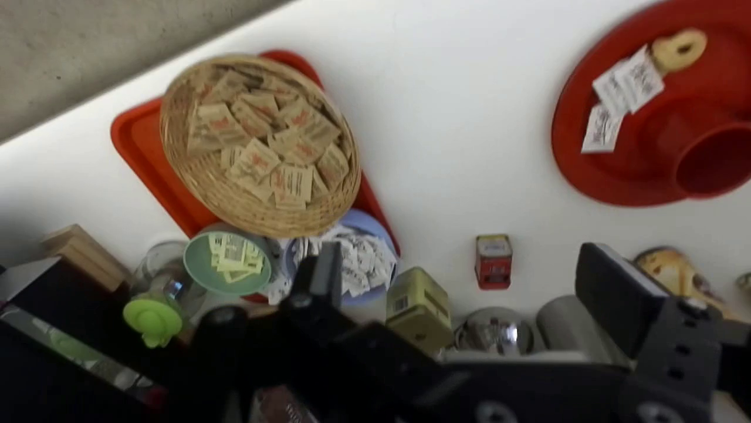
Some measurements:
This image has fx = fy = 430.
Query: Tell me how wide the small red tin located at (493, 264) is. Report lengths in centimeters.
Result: Roughly 4.8 cm.
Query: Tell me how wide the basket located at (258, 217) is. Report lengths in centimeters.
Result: Roughly 22.4 cm.
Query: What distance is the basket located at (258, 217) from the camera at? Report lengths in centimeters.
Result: 54.1 cm.
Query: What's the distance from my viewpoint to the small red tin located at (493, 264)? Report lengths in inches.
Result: Around 23.2 in.
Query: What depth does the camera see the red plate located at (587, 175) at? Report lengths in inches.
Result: It's about 21.3 in away.
